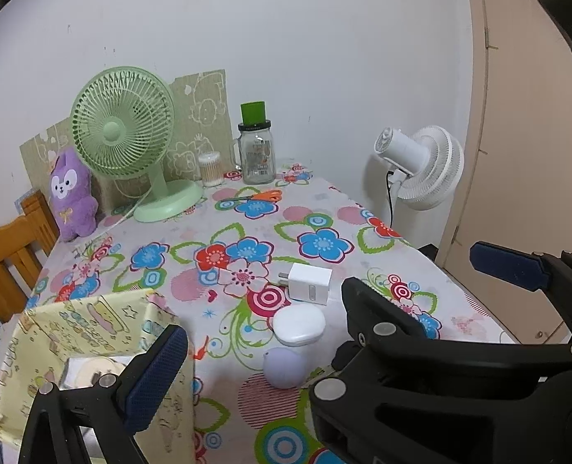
Find the depth of point column 252, row 373. Use a full sentence.
Answer: Seen from the camera, point column 252, row 373 lies at a depth of 8.5 in.
What's the range from the camera to point column 334, row 279? Use a full sentence.
Answer: From the lens, point column 334, row 279 is about 12.5 in away.
Estimate the distance from the camera to point column 205, row 140. Use a full sentence.
Answer: The distance between the lens and point column 205, row 140 is 24.0 in.
Can you tell how far point column 475, row 98 is from the camera? Use a full sentence.
Answer: Along the camera's viewing axis, point column 475, row 98 is 31.1 in out.
how far point column 334, row 279 from point column 205, row 140
Use a full sentence.
Answer: The distance separating point column 334, row 279 and point column 205, row 140 is roughly 19.6 in.
How far is point column 352, row 263 from me, looking through this camera? Use a full sentence.
Answer: From where the picture was taken, point column 352, row 263 is about 13.3 in away.
If I'm looking through this camera, how far away is point column 78, row 276? Use a full sentence.
Answer: The range from the camera to point column 78, row 276 is 13.9 in.
Is point column 333, row 81 nearer than 60 in to the camera or not? (Y/N)
Answer: Y
